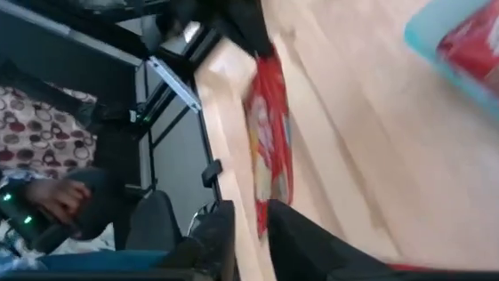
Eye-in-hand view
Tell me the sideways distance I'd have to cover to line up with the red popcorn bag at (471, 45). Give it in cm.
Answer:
right 19.7
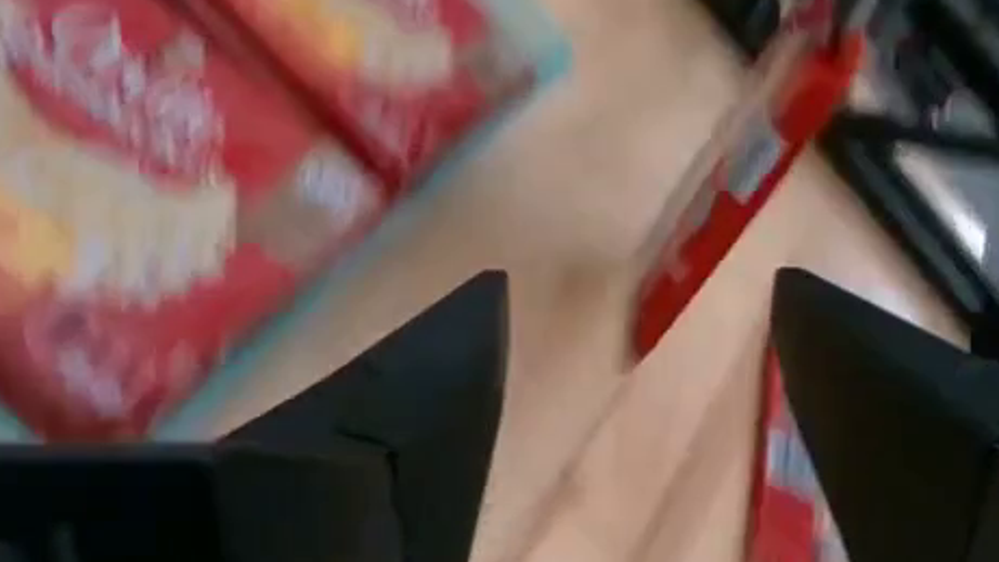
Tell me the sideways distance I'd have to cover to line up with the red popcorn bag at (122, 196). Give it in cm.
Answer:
left 13.3
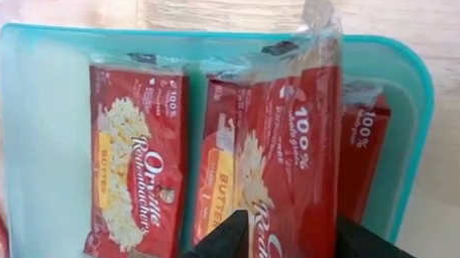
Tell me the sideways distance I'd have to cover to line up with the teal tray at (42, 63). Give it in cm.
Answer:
left 20.5
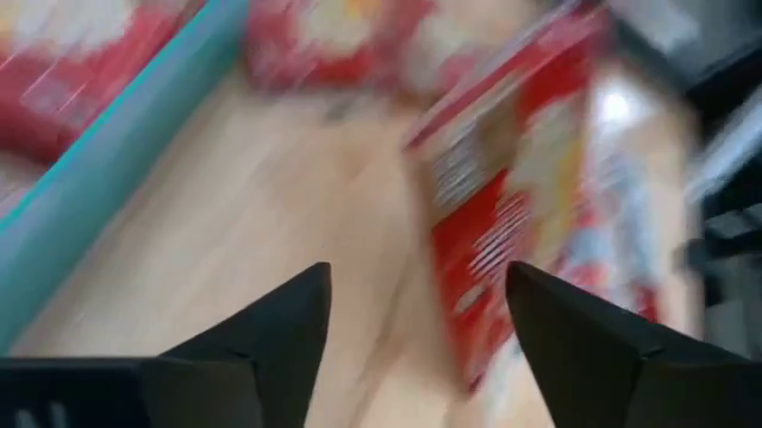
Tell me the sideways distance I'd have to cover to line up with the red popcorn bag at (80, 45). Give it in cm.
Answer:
left 12.0
